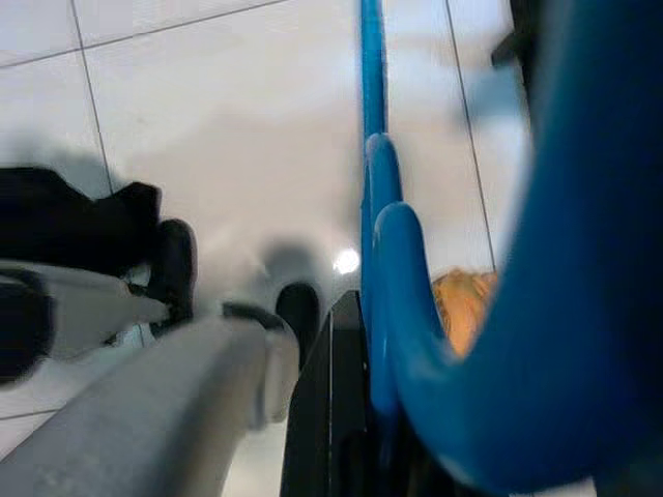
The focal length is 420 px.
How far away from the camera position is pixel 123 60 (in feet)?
2.051

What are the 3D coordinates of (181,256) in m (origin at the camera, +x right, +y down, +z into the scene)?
(-0.203, 0.026, 0.594)

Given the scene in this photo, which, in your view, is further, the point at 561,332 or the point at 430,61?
the point at 430,61

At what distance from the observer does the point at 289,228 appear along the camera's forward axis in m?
0.625

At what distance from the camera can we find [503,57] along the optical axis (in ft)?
1.901

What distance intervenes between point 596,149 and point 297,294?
0.581 meters

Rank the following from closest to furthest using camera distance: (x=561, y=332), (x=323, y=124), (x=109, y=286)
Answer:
(x=561, y=332) < (x=109, y=286) < (x=323, y=124)

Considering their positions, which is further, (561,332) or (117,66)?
(117,66)

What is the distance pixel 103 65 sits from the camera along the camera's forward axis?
2.060 feet

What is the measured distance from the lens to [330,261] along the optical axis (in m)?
0.623

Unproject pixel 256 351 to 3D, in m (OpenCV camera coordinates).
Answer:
(-0.049, 0.081, 0.299)

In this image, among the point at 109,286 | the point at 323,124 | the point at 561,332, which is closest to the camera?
the point at 561,332

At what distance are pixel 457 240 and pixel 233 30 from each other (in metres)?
0.447

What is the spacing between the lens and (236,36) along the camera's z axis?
61.2 cm

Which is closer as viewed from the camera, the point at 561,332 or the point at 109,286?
the point at 561,332

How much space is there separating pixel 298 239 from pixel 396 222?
556 millimetres

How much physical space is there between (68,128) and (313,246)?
0.428 metres

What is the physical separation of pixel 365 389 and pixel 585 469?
0.108 ft

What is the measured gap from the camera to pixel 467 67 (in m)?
0.581

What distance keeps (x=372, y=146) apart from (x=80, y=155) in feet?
2.313

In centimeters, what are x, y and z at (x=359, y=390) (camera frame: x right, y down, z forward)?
(0.6, 2.6, 6.9)

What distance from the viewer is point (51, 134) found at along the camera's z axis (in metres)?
0.663

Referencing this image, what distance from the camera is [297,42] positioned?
604 mm
